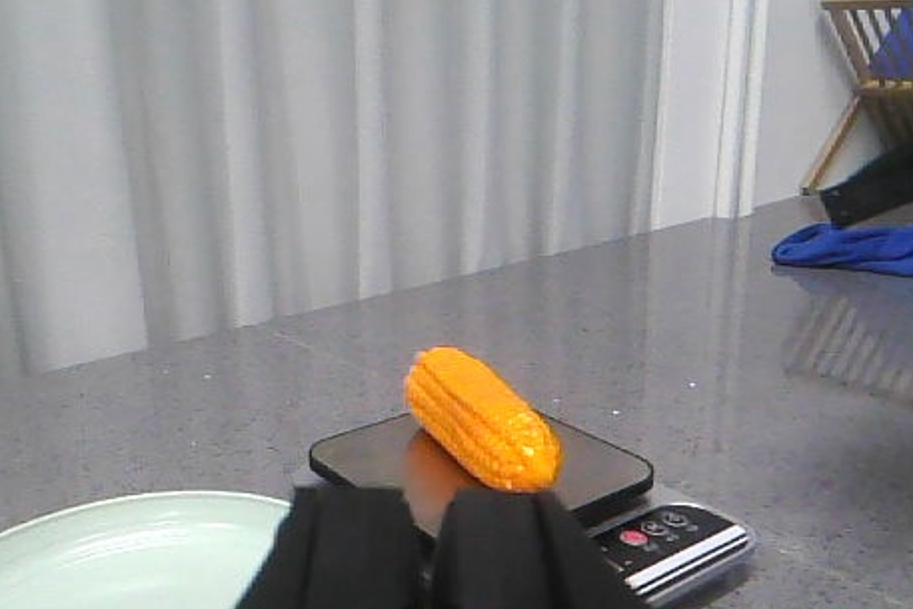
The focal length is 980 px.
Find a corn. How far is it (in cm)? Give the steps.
Location: (468, 408)
Edge pixels: (450, 453), (512, 391)
Apparent span = sqrt((512 - 450)^2 + (453 - 391)^2) = 88 px
Real span: about 4.4 cm
Distance from the camera = focal length * real span / apparent span = 980 * 4.4 / 88 = 49.0 cm
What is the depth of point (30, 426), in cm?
64.6
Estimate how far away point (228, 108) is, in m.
0.796
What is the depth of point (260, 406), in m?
0.665
